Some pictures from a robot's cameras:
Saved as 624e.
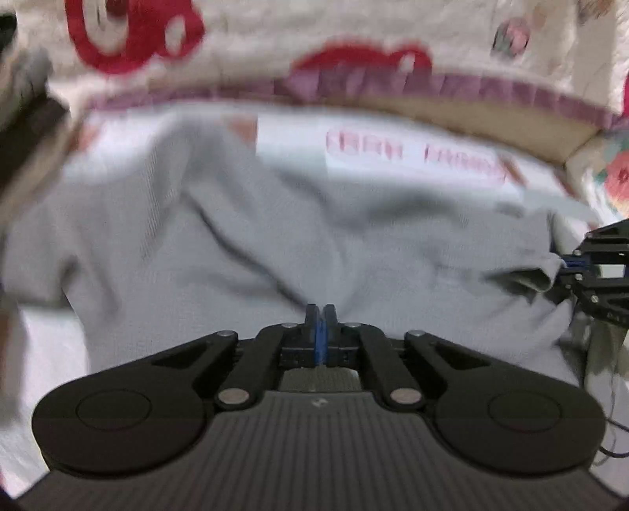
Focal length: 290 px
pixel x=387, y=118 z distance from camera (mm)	382
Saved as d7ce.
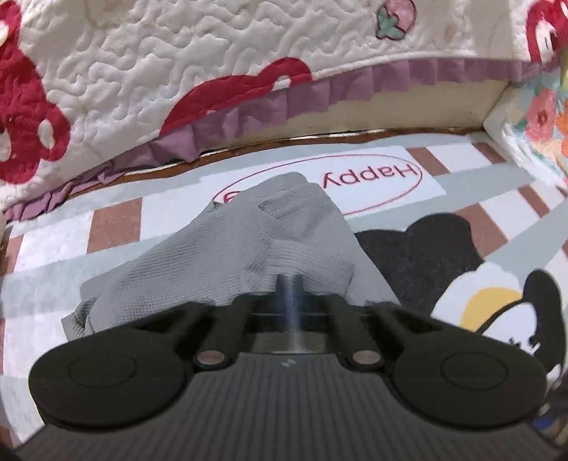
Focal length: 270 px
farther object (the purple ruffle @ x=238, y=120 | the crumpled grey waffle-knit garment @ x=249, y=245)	purple ruffle
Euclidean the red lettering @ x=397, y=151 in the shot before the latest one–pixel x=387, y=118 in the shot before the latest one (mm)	84
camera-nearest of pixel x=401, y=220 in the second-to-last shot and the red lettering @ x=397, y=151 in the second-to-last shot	pixel x=401, y=220 in the second-to-last shot
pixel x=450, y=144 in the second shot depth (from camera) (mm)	388
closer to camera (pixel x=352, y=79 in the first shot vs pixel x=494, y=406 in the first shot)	pixel x=494, y=406 in the first shot
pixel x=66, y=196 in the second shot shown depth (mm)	274
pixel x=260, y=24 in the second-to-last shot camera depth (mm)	275
